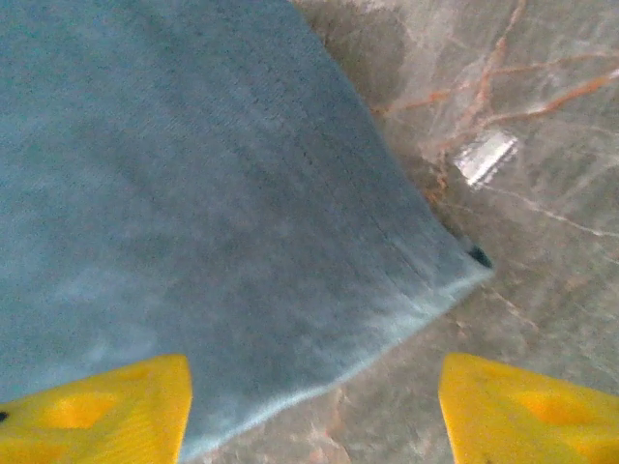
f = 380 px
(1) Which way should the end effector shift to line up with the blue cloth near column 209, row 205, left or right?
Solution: Left.
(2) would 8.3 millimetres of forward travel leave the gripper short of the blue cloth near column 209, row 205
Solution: Yes.
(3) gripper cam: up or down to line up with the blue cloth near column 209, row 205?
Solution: Up.
